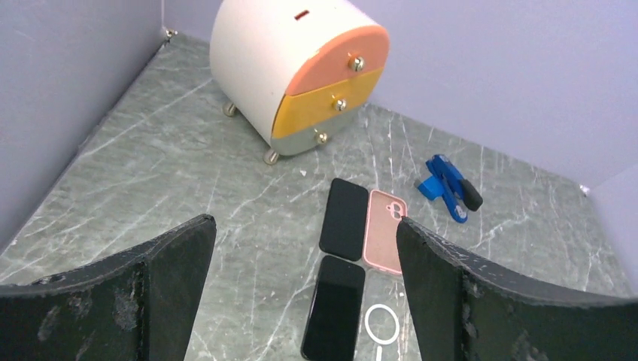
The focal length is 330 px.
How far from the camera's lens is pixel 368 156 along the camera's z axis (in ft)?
2.179

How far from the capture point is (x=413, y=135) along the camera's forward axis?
759 millimetres

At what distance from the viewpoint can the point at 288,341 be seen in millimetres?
414

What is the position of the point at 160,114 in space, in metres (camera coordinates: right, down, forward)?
(-0.266, -0.115, 0.546)

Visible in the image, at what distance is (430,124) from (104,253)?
2.366 ft

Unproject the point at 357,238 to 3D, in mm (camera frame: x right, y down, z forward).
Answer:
(65, 92, 532)

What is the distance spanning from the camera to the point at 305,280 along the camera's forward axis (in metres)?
0.466

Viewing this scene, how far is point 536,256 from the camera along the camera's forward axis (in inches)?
26.24

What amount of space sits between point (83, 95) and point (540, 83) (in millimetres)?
851

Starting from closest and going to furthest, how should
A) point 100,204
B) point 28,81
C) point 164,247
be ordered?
point 164,247 → point 28,81 → point 100,204

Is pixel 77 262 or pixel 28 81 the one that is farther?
pixel 77 262

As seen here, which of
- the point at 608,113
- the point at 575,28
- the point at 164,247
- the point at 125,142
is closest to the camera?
the point at 164,247

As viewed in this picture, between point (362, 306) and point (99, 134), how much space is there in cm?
46.9

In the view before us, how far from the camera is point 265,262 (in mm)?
463

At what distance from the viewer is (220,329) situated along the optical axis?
394 mm

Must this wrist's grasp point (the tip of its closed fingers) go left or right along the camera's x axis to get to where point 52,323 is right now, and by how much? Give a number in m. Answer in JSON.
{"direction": "left", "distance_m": 0.042}

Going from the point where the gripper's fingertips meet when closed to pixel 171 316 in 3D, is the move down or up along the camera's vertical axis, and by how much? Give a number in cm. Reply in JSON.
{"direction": "down", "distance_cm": 2.6}

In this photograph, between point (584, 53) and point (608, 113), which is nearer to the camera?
point (584, 53)

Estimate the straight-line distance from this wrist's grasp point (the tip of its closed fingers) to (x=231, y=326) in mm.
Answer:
315

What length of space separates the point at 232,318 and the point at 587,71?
31.98 inches

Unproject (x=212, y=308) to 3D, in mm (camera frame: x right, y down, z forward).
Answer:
(-132, 158, 405)

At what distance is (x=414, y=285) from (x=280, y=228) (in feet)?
1.296

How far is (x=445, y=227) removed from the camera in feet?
2.046

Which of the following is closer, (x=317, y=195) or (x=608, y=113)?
(x=317, y=195)

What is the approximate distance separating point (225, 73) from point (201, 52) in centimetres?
24.1

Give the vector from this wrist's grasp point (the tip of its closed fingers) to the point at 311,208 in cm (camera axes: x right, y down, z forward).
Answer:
(-0.6, 2.6, 39.2)

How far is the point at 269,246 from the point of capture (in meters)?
0.478
